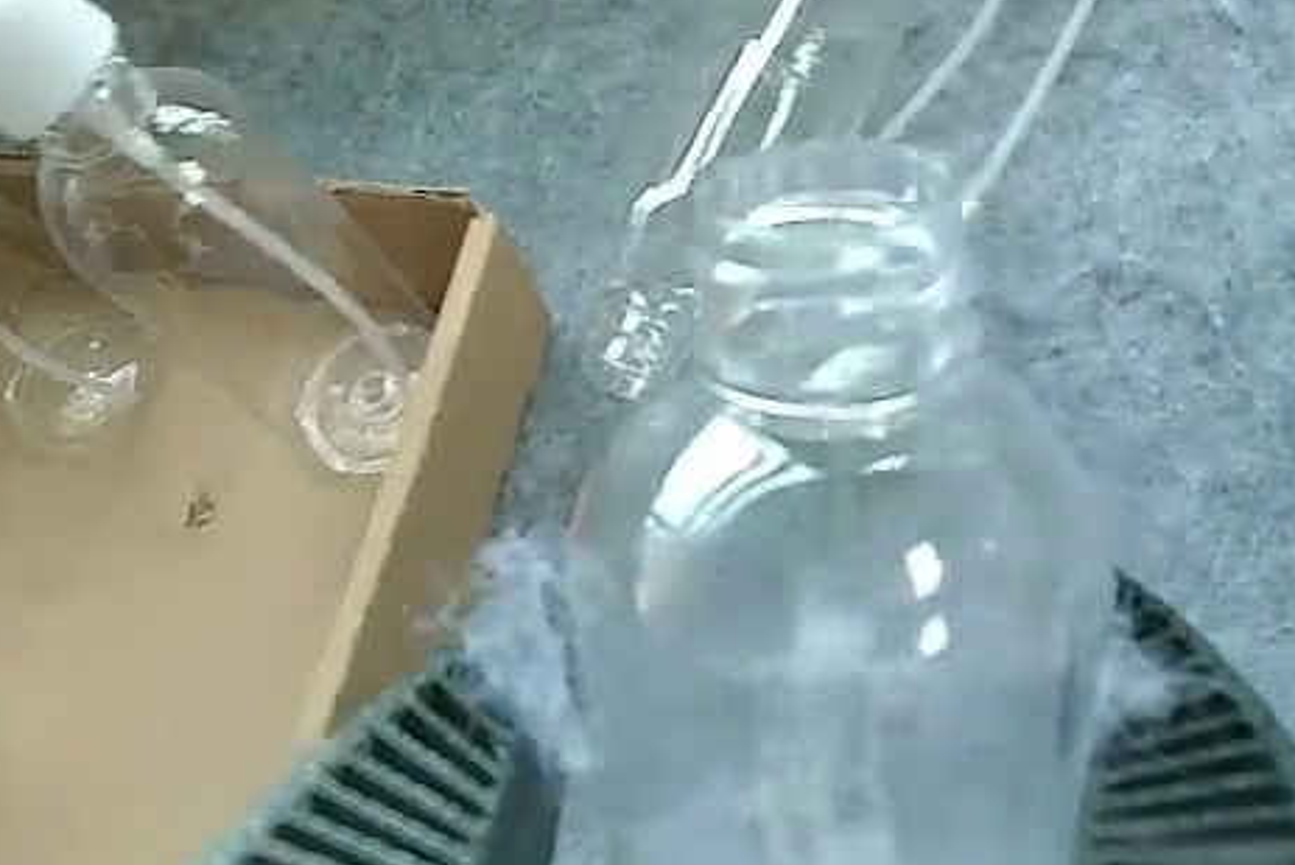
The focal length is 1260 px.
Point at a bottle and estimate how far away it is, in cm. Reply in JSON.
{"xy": [174, 202], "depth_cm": 20.4}
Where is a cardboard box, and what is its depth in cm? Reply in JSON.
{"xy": [155, 656], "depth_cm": 26.4}
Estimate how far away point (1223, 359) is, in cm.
23.9
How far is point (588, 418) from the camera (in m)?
0.27
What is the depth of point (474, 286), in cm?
23.6
